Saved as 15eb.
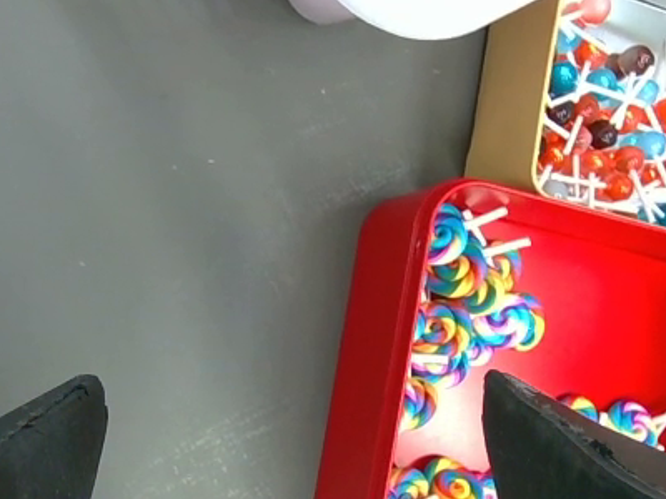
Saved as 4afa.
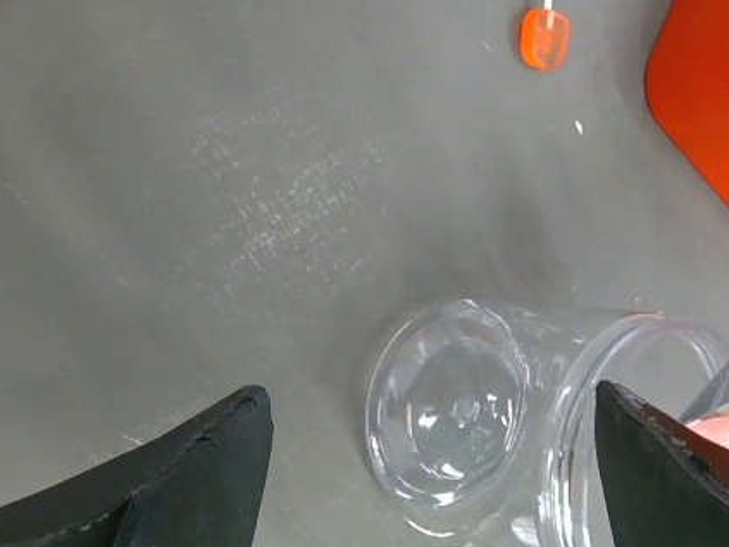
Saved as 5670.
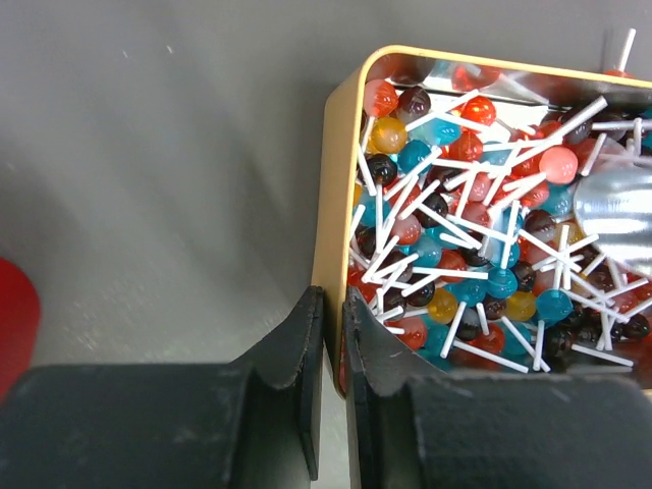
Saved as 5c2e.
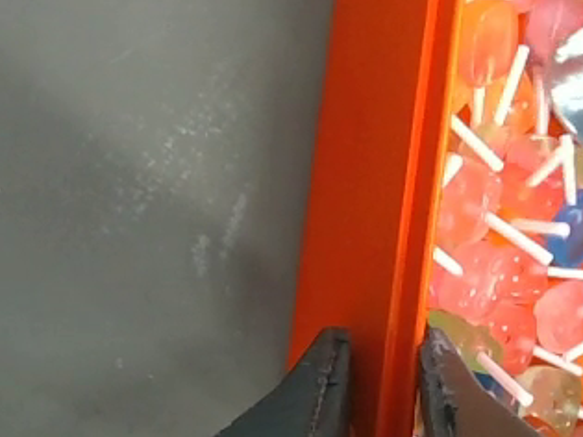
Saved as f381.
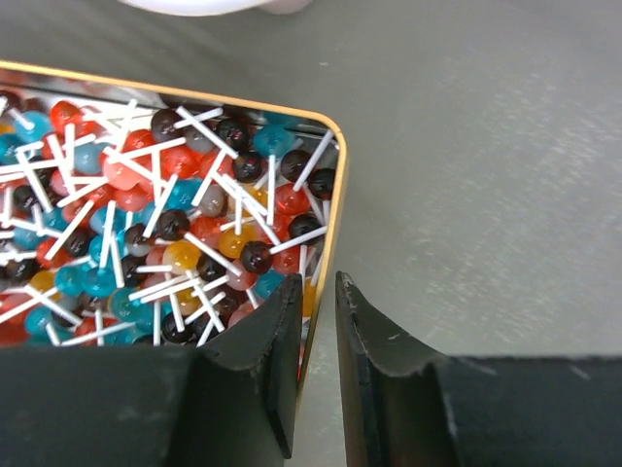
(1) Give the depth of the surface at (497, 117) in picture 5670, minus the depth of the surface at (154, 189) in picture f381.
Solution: 2.5cm
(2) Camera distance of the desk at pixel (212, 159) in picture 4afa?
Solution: 21.2cm
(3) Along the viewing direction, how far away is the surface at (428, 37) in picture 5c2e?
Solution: 13.4cm
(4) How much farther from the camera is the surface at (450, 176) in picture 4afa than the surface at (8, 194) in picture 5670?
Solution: 12.6cm
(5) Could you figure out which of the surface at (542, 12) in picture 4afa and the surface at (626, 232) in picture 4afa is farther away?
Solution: The surface at (626, 232) in picture 4afa
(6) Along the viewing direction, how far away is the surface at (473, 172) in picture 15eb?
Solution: 29.4cm
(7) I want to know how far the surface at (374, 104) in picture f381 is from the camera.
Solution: 16.4cm
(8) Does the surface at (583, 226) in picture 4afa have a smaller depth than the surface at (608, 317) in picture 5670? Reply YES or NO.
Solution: NO
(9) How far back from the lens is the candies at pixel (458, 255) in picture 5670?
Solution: 17.0cm
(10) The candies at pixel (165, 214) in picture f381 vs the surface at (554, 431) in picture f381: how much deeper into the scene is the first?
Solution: 12.0cm
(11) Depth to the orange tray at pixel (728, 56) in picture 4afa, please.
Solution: 27.6cm
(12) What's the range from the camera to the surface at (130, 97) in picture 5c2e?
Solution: 16.8cm
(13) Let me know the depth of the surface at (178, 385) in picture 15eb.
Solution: 25.3cm
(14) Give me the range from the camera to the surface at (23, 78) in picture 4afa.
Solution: 18.6cm
